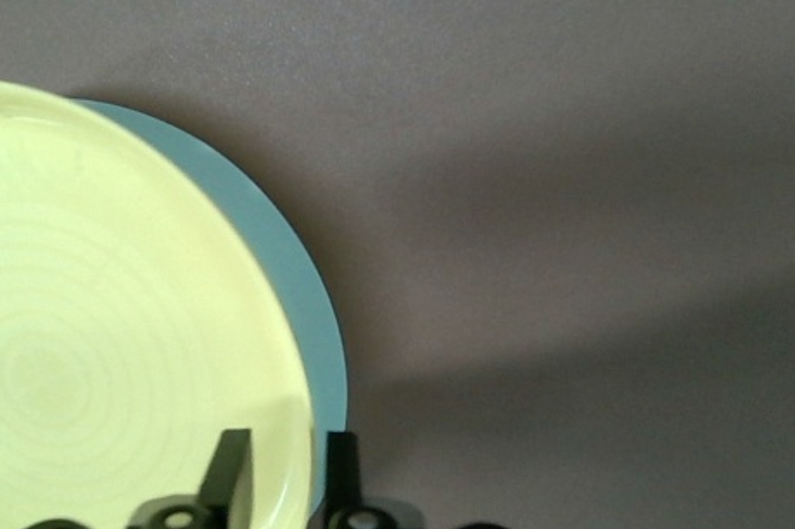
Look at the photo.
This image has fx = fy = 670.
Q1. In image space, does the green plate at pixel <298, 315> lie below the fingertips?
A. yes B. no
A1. B.

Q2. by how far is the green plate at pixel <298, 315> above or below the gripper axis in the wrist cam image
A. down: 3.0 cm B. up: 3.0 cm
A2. B.

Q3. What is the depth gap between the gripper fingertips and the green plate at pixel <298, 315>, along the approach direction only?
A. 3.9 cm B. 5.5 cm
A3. A.

